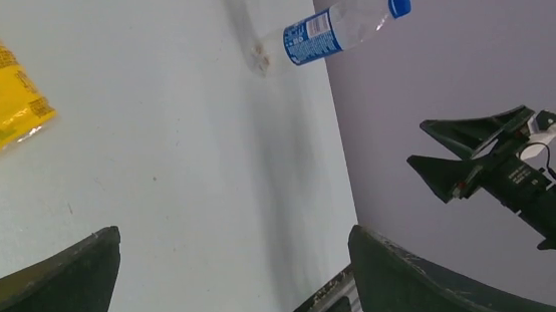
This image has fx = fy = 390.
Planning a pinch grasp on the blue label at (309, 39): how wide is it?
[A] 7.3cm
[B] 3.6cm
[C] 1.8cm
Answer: A
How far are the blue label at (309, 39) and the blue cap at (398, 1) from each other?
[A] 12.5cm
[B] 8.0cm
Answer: A
